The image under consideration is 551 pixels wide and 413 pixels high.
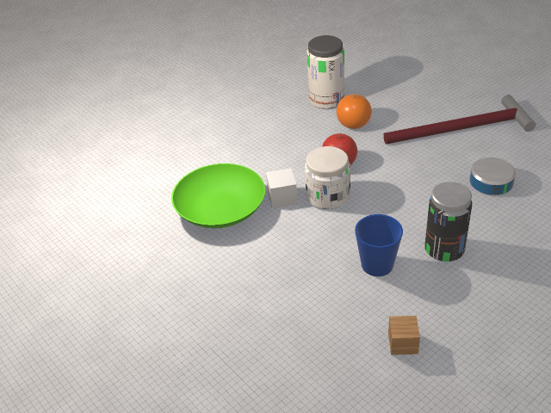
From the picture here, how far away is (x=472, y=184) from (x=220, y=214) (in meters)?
0.502

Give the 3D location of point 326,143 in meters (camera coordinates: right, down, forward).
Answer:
(0.105, -0.130, 1.445)

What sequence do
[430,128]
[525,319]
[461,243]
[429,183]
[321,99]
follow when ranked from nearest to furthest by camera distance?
[525,319] → [461,243] → [429,183] → [430,128] → [321,99]

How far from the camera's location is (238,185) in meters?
1.439

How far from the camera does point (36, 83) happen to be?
5.964 feet

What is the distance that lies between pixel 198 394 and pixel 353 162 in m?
0.597

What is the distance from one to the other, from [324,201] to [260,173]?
7.17 inches

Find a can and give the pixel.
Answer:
(492,176)

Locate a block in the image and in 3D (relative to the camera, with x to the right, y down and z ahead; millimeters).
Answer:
[404,335], at (200, 200, 1095)

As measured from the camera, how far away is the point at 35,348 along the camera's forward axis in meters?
1.179

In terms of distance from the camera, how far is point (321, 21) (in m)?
1.966

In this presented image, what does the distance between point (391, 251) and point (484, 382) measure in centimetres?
25.9

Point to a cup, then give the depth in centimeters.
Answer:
(378, 236), 126.2 centimeters

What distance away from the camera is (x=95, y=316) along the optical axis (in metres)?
1.223

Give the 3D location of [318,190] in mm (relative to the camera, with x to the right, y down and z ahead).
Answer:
(82, -31, 1353)

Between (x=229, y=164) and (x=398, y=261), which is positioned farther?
(x=229, y=164)

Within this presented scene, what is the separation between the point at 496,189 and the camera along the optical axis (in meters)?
1.367

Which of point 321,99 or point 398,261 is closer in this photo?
point 398,261

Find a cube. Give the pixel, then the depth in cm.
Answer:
(281,188), 136.8 cm

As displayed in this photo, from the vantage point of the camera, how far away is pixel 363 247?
3.934 ft

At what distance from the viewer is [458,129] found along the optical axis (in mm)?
1537
